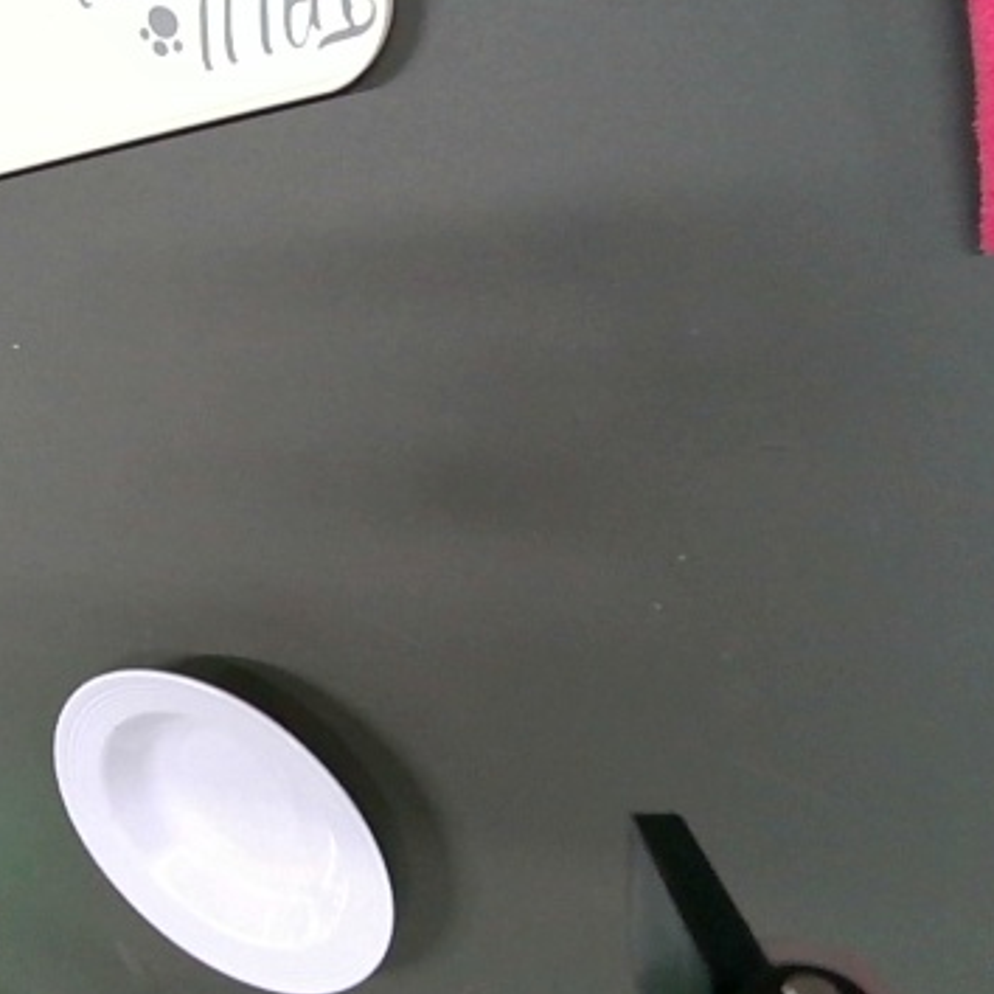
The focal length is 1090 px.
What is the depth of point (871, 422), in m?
0.367
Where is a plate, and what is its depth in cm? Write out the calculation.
Position in the image: (223, 829)
Edges: (80, 688), (368, 976)
Span in the image = sqrt((368 - 80)^2 + (976 - 688)^2) = 407 px
Real span: about 21.7 cm
Distance = focal length * real span / span in the image = 1090 * 21.7 / 407 = 58.1 cm
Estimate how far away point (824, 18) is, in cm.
32.4
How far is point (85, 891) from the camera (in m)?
0.744
